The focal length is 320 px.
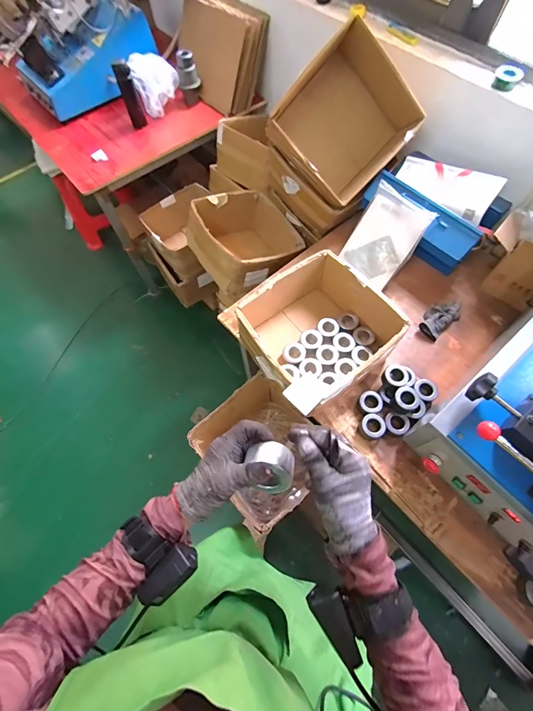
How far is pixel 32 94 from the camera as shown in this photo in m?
1.41

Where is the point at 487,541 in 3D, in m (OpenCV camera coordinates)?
(0.503, 0.423, 0.736)

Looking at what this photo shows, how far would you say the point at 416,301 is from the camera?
1048mm

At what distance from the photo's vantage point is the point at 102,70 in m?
1.35

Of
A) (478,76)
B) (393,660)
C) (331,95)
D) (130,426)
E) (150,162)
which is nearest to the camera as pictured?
(393,660)

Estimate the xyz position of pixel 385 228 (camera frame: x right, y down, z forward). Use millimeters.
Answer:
(355, -378, 964)

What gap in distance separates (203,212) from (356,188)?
0.54 metres

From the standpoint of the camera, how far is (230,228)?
1.35m

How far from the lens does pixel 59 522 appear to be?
1331 millimetres

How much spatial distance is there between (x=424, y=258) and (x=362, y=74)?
1.784ft

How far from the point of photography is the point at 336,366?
2.889ft

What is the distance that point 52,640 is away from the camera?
326 millimetres

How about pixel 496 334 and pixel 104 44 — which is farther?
pixel 104 44

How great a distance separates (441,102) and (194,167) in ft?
5.23

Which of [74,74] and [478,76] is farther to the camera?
[74,74]

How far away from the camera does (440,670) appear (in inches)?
11.37

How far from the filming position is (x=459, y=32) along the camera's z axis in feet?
2.90

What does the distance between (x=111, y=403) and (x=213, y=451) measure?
1.37 meters

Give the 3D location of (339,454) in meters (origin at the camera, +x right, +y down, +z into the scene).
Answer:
(0.079, 0.106, 0.349)

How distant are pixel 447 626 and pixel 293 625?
114.5 cm

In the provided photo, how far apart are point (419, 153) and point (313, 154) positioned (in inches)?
13.21

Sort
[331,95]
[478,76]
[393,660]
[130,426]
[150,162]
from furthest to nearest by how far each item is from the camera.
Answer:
[130,426] > [150,162] > [331,95] > [478,76] > [393,660]

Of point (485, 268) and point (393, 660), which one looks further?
point (485, 268)
